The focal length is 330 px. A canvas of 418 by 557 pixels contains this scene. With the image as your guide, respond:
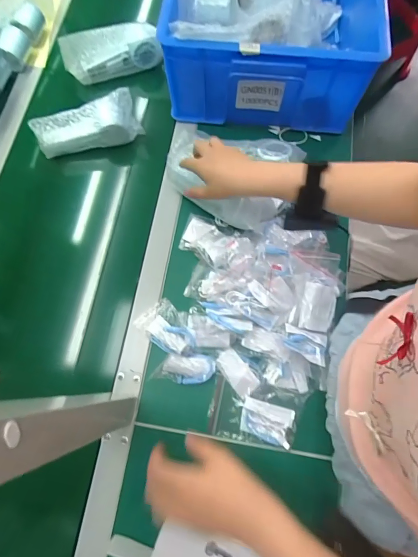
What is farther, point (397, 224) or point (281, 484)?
point (281, 484)

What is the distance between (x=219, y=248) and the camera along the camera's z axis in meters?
0.534

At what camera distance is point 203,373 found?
48.5 centimetres

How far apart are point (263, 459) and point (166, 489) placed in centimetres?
20.2

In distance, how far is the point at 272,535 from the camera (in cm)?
28.1

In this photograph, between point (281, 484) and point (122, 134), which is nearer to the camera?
point (281, 484)

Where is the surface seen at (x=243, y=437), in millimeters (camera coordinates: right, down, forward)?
(50, 229, 475)

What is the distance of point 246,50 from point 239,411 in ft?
1.734

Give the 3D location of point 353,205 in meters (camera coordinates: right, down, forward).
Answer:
(0.172, -0.087, 0.393)

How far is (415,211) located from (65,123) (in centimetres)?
56.2

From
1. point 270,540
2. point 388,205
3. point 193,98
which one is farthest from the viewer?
point 193,98

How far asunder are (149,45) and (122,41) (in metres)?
0.052

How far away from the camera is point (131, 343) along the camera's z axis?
51.4 centimetres

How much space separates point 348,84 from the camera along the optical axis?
0.533 m

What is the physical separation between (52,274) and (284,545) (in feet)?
2.985

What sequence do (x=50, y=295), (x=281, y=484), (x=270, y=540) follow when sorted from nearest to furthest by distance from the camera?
1. (x=270, y=540)
2. (x=281, y=484)
3. (x=50, y=295)

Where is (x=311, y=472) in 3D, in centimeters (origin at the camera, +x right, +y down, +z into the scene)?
(14.2, 26.7, 45.4)

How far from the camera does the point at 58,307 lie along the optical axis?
0.985 metres

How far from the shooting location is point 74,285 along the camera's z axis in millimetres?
1013

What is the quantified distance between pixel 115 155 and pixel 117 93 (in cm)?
12.3

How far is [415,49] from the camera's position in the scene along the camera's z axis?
1.688 meters

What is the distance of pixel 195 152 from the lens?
19.27 inches

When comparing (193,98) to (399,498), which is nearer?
(399,498)
